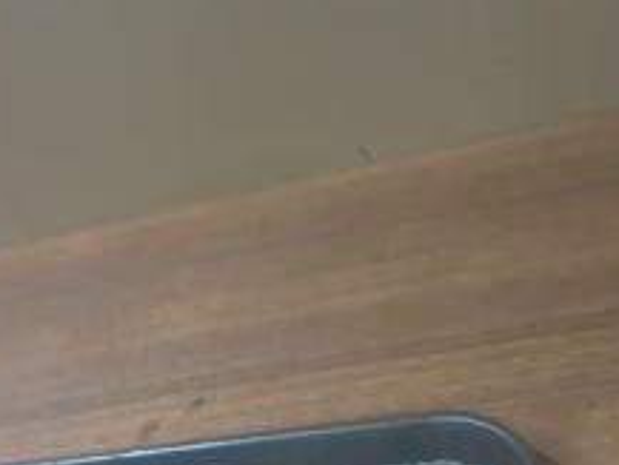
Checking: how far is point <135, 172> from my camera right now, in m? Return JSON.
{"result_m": 0.698}
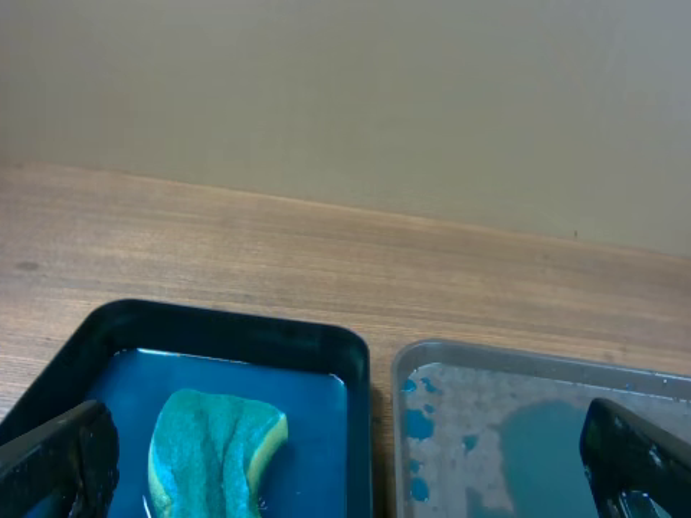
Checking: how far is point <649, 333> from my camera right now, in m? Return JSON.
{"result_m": 0.461}
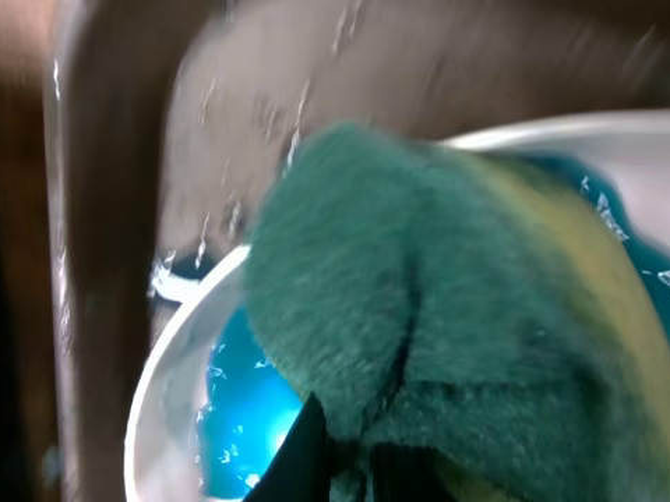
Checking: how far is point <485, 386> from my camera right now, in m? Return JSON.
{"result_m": 0.073}
